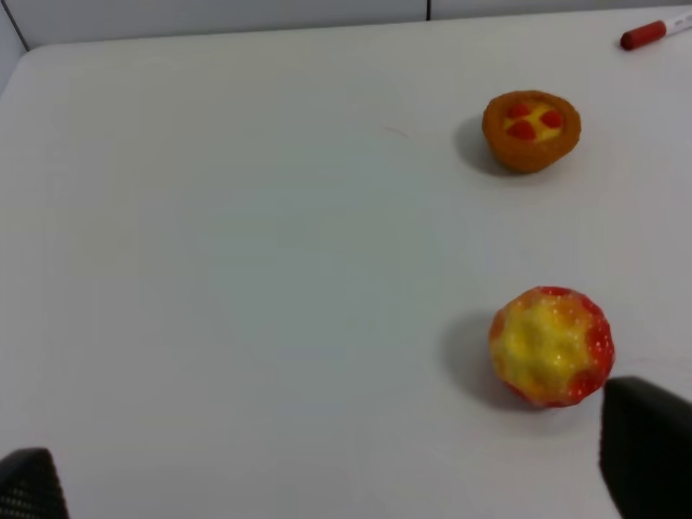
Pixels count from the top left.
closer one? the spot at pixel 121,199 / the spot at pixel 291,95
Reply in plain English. Measured from the camera, the closer of the spot at pixel 121,199 and the spot at pixel 291,95 is the spot at pixel 121,199.
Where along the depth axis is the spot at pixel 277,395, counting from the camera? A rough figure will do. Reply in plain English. The distance from the camera to the spot at pixel 277,395 is 40cm.
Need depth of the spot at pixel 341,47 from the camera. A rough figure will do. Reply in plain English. The z-distance from the camera to the spot at pixel 341,47 is 65cm.
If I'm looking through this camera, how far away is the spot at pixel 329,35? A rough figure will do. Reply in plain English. The camera's distance to the spot at pixel 329,35 comes out to 67cm.
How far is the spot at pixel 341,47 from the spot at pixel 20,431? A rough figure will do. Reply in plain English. A string stretched from the spot at pixel 341,47 to the spot at pixel 20,431 would measure 45cm.
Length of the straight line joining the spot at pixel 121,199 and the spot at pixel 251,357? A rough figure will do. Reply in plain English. The straight-line distance between the spot at pixel 121,199 and the spot at pixel 251,357 is 19cm.
